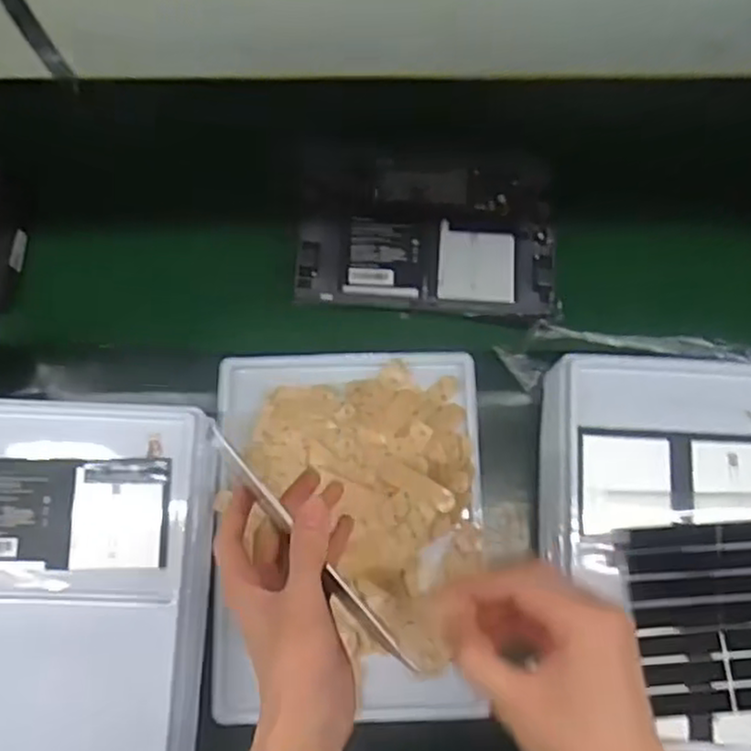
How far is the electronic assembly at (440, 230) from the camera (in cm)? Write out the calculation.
Endpoints: (298, 230), (554, 240)
Physical size ≈ 25.8 cm
Apparent size = √((554 − 298)² + (240 − 230)²) = 256 px
Focal length ≈ 720 px
Distance from the camera = focal length × physical size / apparent size = 720 × 25.8 / 256 = 72.6 cm
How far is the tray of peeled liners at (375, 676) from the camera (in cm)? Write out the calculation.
Endpoints: (357, 352), (359, 721)
Physical size ≈ 33.5 cm
Apparent size = √((359 − 357)² + (721 − 352)²) = 369 px
Distance from the camera = focal length × physical size / apparent size = 720 × 33.5 / 369 = 65.4 cm
